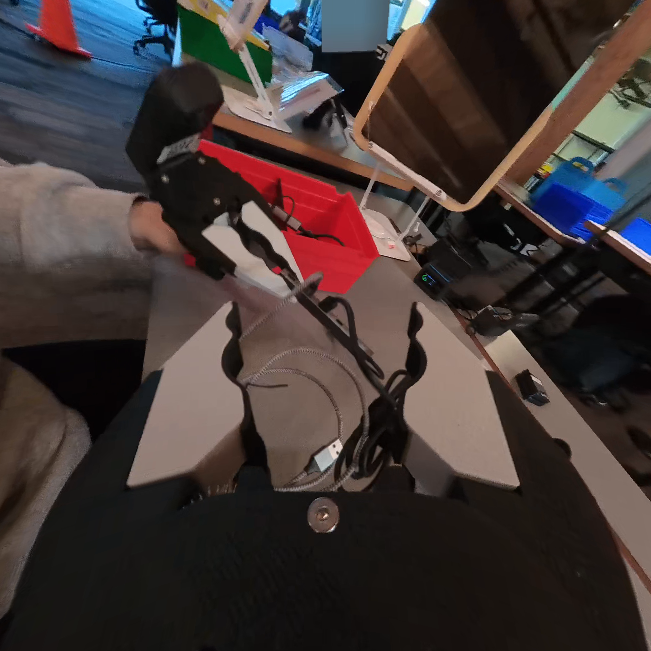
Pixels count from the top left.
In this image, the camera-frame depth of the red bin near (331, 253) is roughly 16 in.
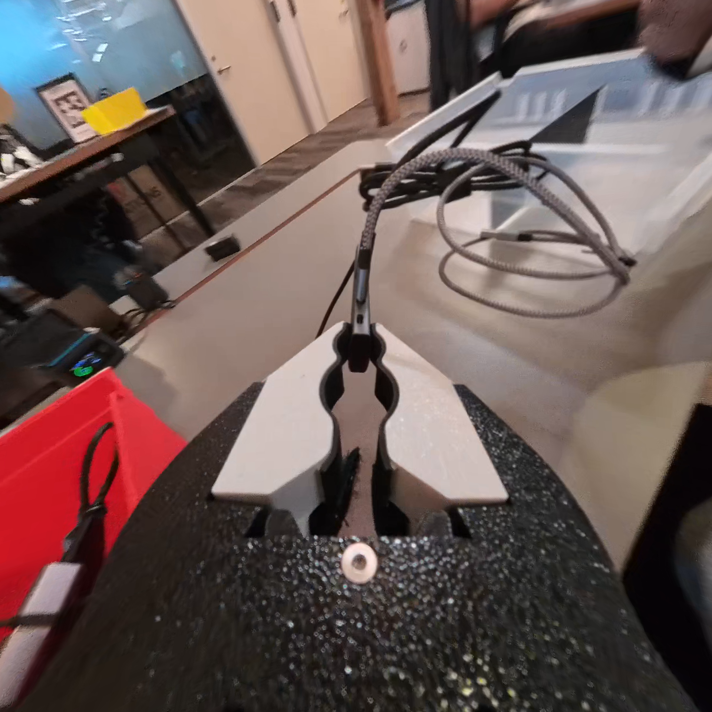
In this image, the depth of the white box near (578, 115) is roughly 13 in.
